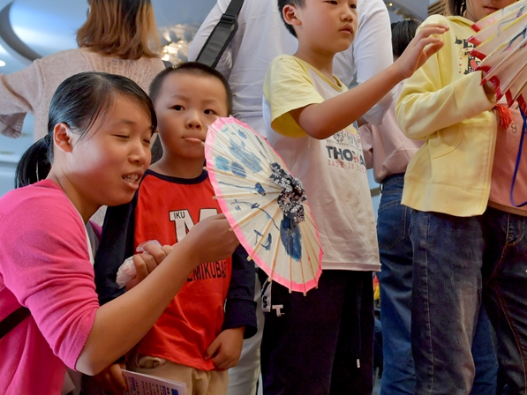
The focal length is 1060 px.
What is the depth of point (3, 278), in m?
1.96
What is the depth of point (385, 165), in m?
3.13
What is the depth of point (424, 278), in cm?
246.7
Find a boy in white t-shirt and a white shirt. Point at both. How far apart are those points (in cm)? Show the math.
Boy in white t-shirt: pixel (338, 206), depth: about 251.8 cm
White shirt: pixel (322, 165), depth: about 254.2 cm
Offset across the image: about 10.7 cm
Depth offset = 254.2 - 251.8 = 2.4 cm
Distance = sqrt(offset across the image^2 + depth offset^2) = sqrt(10.7^2 + 2.4^2) = 11.0 cm
